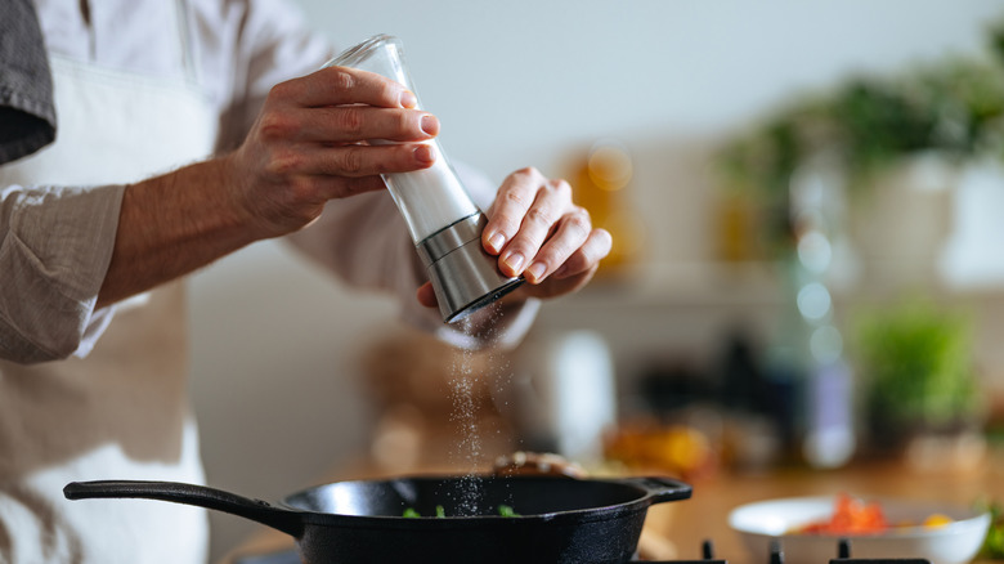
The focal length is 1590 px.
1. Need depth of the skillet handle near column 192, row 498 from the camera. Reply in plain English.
0.973 m or so.
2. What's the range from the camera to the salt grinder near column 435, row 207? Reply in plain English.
I'd say 1.014 m.
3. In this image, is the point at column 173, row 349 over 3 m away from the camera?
no
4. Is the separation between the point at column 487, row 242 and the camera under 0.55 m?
no
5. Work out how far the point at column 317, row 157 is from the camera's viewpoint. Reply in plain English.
About 1.009 m from the camera.
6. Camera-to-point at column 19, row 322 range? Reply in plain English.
The camera is 1.061 m from the point at column 19, row 322.
